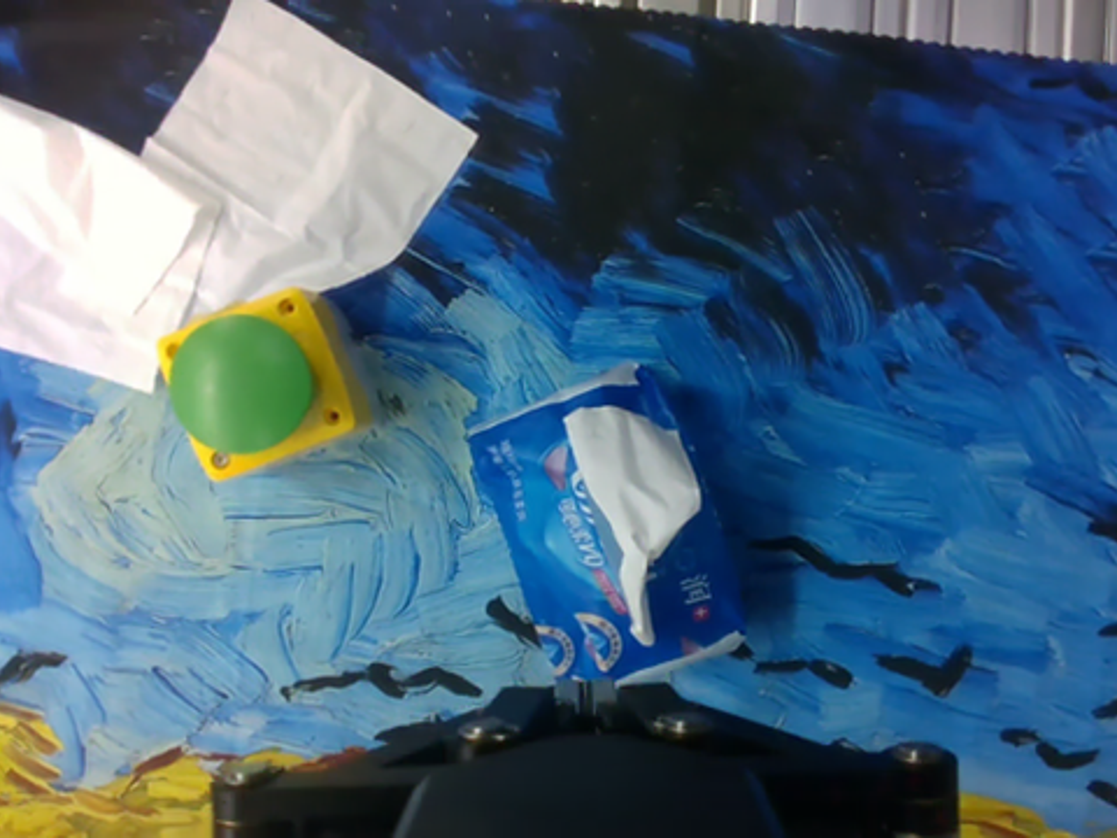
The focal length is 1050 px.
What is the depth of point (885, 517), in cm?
53.0
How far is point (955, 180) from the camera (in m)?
0.53
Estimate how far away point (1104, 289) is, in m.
0.53
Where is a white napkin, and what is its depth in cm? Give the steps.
Position in the image: (326, 154)
Edges: (167, 117), (392, 258)
Size in pixels = √((392 - 167)² + (258 - 117)²) = 266 px
Physical size ≈ 13.4 cm
Depth = focal length × physical size / size in pixels = 1050 × 13.4 / 266 = 52.9 cm
